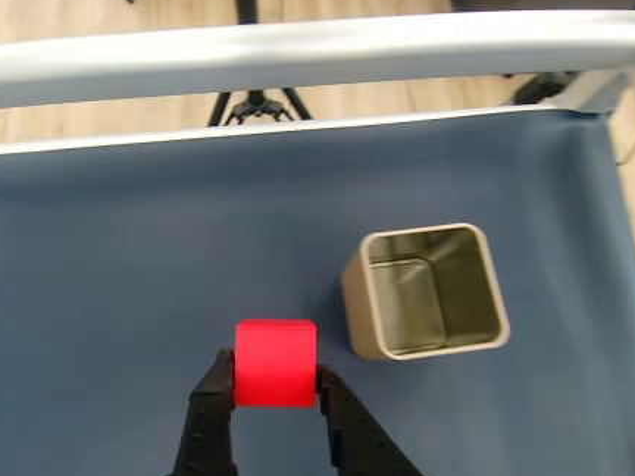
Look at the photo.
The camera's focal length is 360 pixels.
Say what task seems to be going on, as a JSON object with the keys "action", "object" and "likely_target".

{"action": "pick and place", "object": "red cube", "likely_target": "open container"}

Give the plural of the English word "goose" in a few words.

geese

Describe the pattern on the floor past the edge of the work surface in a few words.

light wood grain

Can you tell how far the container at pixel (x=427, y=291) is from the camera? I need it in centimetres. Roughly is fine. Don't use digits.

Twenty-nine centimetres

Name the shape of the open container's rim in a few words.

square with rounded corners

